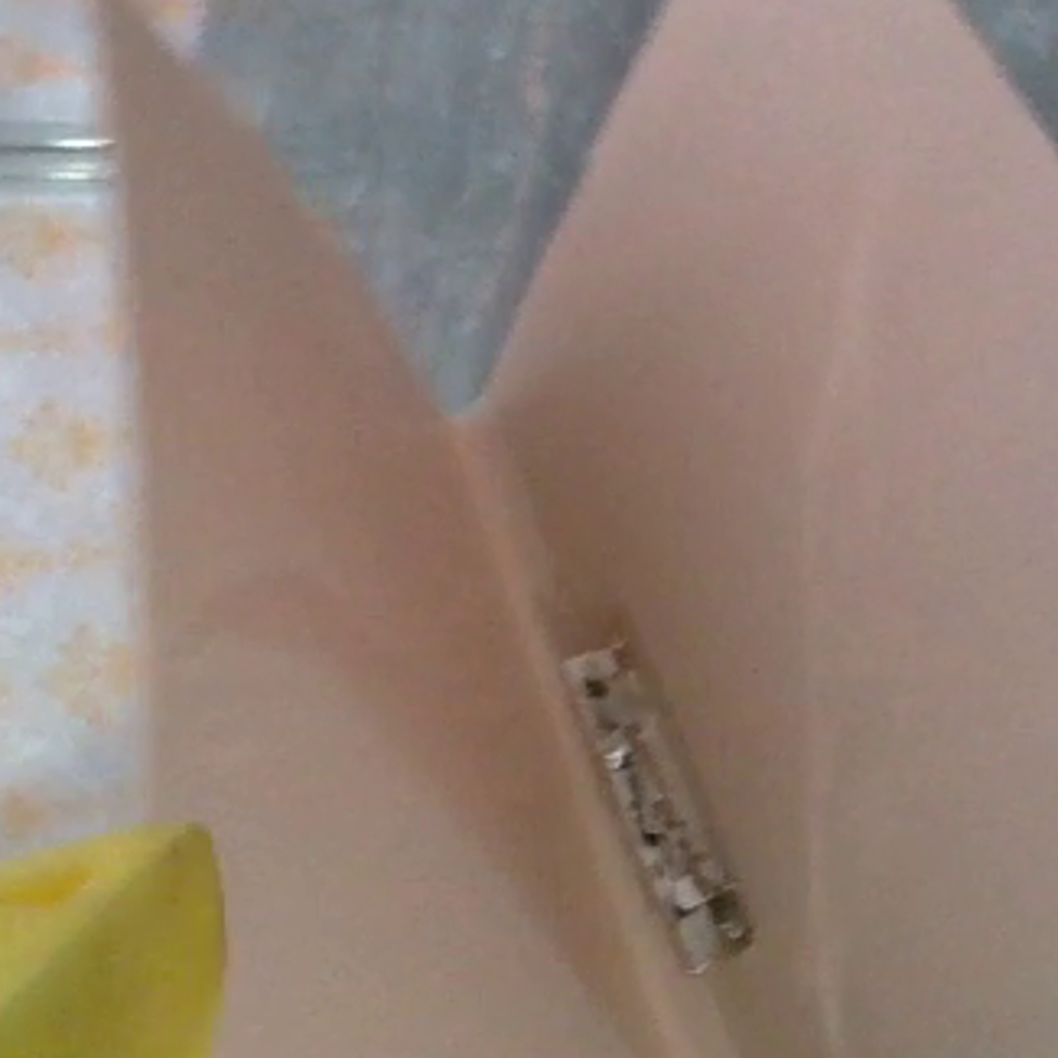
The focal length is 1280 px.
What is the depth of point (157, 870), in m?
0.08
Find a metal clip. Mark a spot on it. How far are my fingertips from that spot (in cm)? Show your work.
Where the fingertips would meet: pixel (672, 884), depth ≈ 9.3 cm
Metal clip: pixel (695, 890), depth ≈ 34.8 cm
Ahead = object depth - fingertip depth = 34.8 - 9.3 = 25.5 cm
Right of the fingertips ≈ 0.7 cm
Down from the fingertips ≈ 9.8 cm
Total distance = sqrt(ahead^2 + right^2 + down^2) = sqrt(25.5^2 + 0.7^2 + 9.8^2) = 27.3 cm
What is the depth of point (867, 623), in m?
0.28
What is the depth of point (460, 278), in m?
0.46
